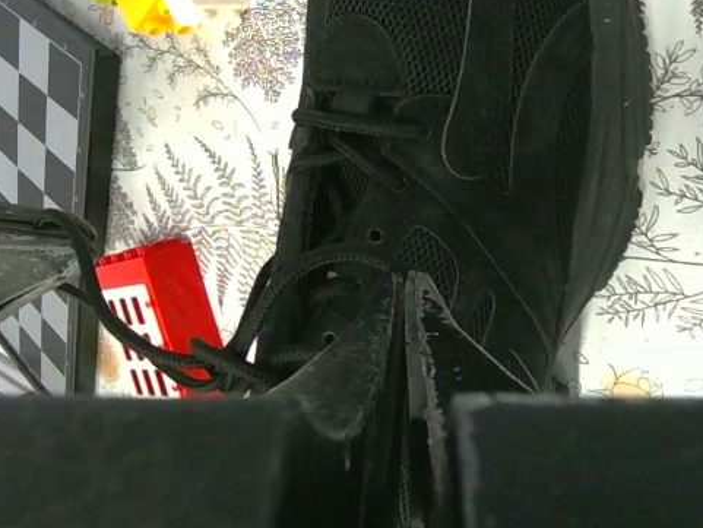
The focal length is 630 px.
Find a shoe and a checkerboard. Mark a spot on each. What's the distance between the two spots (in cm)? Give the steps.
Shoe: pixel (469, 139), depth ≈ 16.6 cm
Checkerboard: pixel (5, 81), depth ≈ 41.4 cm
Difference in the image plane ≈ 29.1 cm
Depth difference = 41.4 - 16.6 = 24.8 cm
Total distance = sqrt(difference in the image plane^2 + depth difference^2) = sqrt(29.1^2 + 24.8^2) = 38.2 cm
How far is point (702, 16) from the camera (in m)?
0.184
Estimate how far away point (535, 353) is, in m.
0.185
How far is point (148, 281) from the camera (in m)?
0.345
